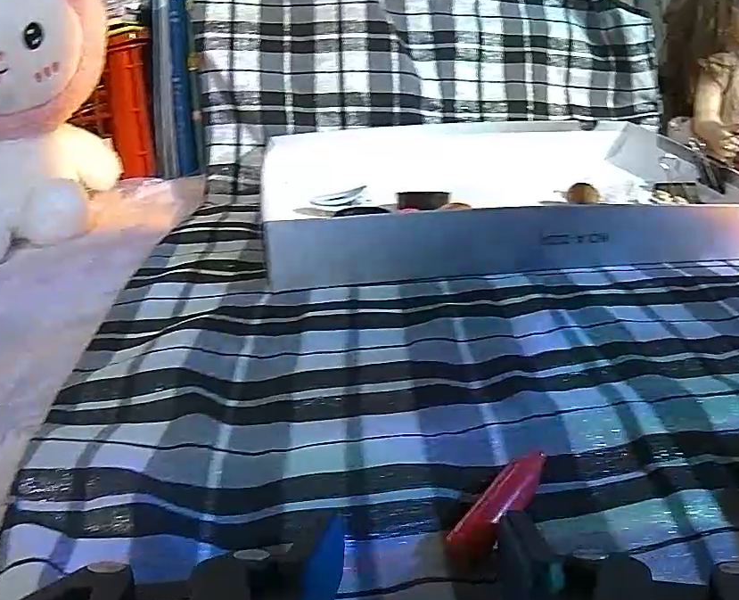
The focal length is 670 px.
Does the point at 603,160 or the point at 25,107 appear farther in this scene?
the point at 603,160

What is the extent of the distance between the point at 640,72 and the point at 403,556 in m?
0.515

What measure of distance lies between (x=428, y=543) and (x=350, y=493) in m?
0.030

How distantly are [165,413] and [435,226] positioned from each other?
154 mm

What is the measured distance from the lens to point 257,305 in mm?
305

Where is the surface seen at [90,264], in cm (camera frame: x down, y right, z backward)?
(-2.5, -17.3, -38.9)

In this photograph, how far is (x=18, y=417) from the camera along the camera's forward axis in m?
0.236

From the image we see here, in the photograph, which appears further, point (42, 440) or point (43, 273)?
point (43, 273)

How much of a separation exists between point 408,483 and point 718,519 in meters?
0.092

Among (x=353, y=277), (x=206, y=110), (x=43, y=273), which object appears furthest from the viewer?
(x=206, y=110)

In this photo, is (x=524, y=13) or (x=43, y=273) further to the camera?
(x=524, y=13)

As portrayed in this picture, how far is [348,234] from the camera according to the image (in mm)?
311

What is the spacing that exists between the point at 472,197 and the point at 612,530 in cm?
30.3

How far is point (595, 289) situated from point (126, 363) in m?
0.212

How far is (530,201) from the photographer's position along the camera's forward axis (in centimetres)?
43.2

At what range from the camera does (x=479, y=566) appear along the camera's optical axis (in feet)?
0.523

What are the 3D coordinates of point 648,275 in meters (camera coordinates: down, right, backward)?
(-0.014, 0.142, -0.320)

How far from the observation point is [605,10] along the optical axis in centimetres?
52.3

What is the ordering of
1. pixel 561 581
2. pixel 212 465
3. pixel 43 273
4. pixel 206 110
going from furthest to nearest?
1. pixel 206 110
2. pixel 43 273
3. pixel 212 465
4. pixel 561 581

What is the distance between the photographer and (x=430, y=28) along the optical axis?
52.6 centimetres

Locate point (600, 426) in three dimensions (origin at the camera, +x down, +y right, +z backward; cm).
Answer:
(4.1, 7.5, -20.6)

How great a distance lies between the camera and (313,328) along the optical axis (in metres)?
0.284

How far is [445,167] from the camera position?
19.98 inches
